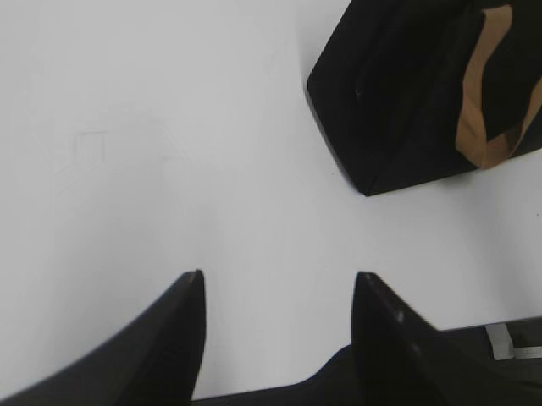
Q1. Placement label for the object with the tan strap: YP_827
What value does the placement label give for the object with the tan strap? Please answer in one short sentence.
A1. The placement label gives the value YP_827.

Q2. I need to know: is pixel (185, 330) nearer the camera than the tan handle at (478, 127) is? Yes or no?
A2. Yes

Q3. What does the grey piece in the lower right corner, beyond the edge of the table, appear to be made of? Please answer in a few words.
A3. It appears to be metal.

Q4. Which is the more distant of pixel (471, 382) and pixel (365, 218)?
A4. pixel (365, 218)

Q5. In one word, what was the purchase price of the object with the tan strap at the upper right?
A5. Indeterminable

Q6. How far does the camera sit from pixel (57, 16) (m)? Leave out the unit.
A6. 0.453

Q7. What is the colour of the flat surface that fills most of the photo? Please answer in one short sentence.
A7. The flat surface is white.

